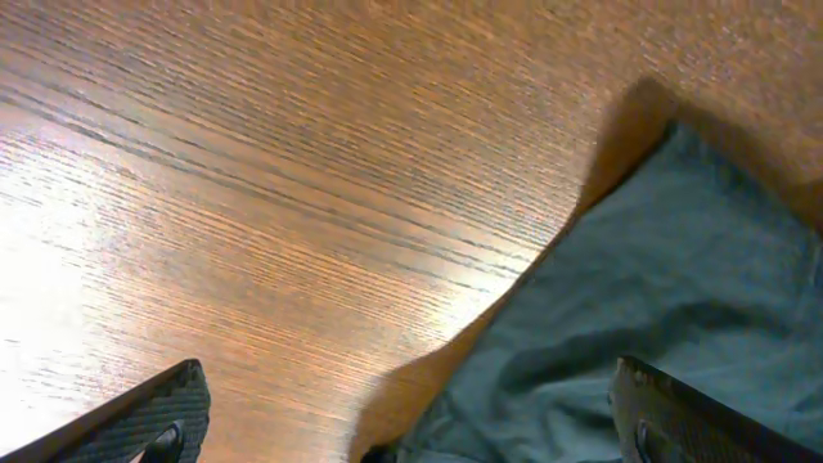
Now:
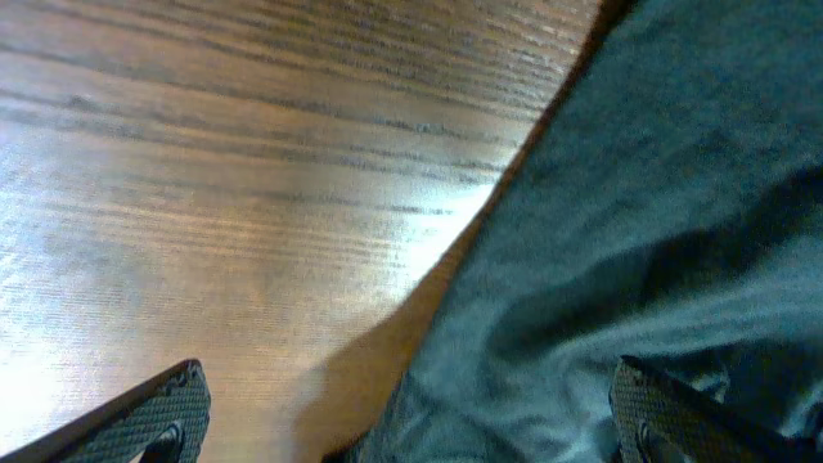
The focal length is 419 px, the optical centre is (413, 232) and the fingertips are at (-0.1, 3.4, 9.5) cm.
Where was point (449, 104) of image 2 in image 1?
[494, 235]
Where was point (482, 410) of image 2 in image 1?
[487, 427]
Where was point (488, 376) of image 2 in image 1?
[494, 402]
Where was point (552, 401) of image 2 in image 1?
[535, 428]
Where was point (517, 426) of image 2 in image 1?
[510, 443]
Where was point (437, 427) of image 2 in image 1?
[458, 430]
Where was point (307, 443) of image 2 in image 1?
[366, 432]
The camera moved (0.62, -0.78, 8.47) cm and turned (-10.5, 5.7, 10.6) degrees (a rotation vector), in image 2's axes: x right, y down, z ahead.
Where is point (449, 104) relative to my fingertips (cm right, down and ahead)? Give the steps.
In image 1: (494, 235)
Lens distortion: small
Without the rotation = (494, 235) rotated by (10.5, -5.7, -10.6) degrees = (445, 147)
Shift in y = 147 - 104 = 43 px
Pixels from centre = 147 - 232 = -85 px
Depth = (focal length * move down - pixels from centre * move ahead) / shift = (419 * (-0.78) - (-85) * 8.47) / 43 = (-326.82 - (-719.95)) / 43 = 393.13 / 43 = 9.1 cm
Right of the camera = (x - centre x) * depth / focal length = (449 - 413) * 9.1 / 419 = 0.8 cm
Down from the camera = (y - centre y) * depth / focal length = (104 - 232) * 9.1 / 419 = -2.8 cm
Offset = (right, down, depth) - fingertips = (0.8, -2.8, 9.1) - (-0.1, 3.4, 9.5) = (0.9, -6.2, -0.4) cm
Between the fingers? no
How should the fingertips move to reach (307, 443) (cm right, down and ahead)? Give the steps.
In image 1: (366, 432)
Lens distortion: small
Without the rotation = (366, 432) rotated by (10.5, -5.7, -10.6) degrees = (357, 355)
Shift in y = 355 - 443 = -88 px
Pixels from centre = 355 - 232 = 123 px
Depth = (focal length * move down - pixels from centre * move ahead) / shift = (419 * (-0.78) - 123 * 8.47) / (-88) = (-326.82 - 1041.81) / (-88) = -1368.63 / (-88) = 15.6 cm
Right of the camera = (x - centre x) * depth / focal length = (307 - 413) * 15.6 / 419 = -3.9 cm
Down from the camera = (y - centre y) * depth / focal length = (443 - 232) * 15.6 / 419 = 7.9 cm
Offset = (right, down, depth) - fingertips = (-3.9, 7.9, 15.6) - (-0.1, 3.4, 9.5) = (-3.8, 4.5, 6.1) cm
Between the fingers? no
